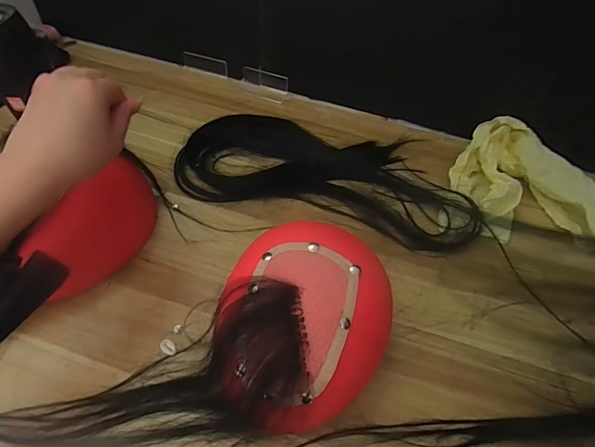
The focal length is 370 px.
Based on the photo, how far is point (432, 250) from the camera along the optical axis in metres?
0.478

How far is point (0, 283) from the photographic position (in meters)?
0.259

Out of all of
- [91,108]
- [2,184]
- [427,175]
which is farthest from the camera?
[427,175]

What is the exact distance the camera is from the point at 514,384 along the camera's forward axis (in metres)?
0.393

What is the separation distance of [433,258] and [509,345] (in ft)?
0.396

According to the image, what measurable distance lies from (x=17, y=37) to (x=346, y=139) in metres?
0.440

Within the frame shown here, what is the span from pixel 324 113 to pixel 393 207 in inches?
8.48

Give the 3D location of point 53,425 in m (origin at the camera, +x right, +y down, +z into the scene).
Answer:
(-0.221, 0.182, 0.328)

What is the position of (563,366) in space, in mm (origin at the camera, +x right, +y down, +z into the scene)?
(280, 150, 408)

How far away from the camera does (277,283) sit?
0.302m

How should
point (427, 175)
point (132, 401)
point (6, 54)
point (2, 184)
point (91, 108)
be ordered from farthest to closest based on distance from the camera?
point (427, 175)
point (6, 54)
point (132, 401)
point (91, 108)
point (2, 184)

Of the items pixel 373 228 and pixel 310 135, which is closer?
pixel 373 228

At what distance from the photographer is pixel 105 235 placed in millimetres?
403

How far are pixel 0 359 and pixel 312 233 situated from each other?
331 millimetres

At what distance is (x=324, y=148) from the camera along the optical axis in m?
0.568

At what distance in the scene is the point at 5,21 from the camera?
395 mm

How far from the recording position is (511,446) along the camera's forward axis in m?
0.362

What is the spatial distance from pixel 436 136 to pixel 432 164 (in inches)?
2.78

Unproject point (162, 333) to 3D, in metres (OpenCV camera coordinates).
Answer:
(-0.141, 0.115, 0.385)

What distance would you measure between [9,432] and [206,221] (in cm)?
27.9

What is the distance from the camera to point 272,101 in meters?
0.632

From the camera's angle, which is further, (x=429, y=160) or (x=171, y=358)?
(x=429, y=160)

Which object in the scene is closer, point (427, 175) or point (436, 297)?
point (436, 297)
